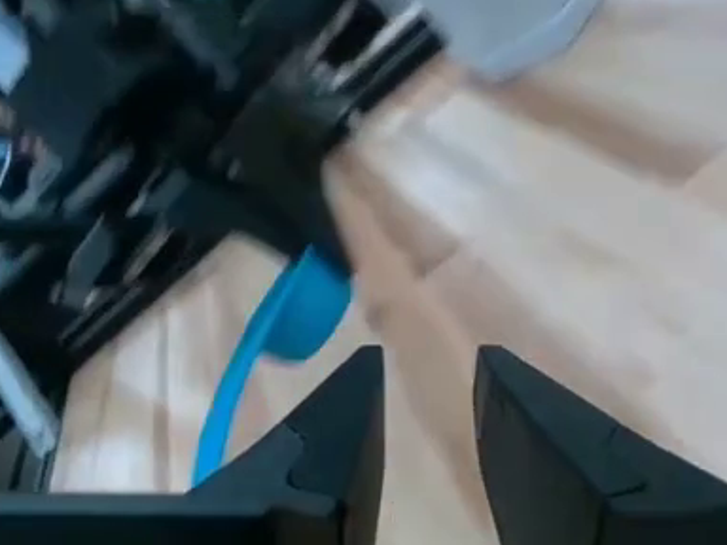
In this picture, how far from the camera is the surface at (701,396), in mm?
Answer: 238mm.
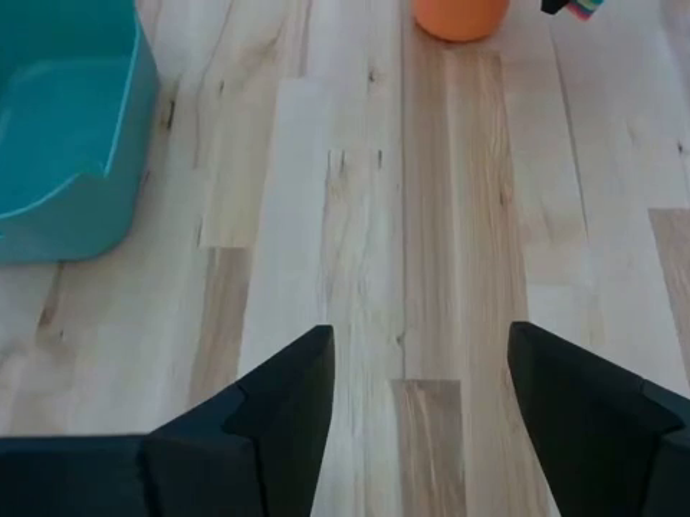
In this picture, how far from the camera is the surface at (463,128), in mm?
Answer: 340mm.
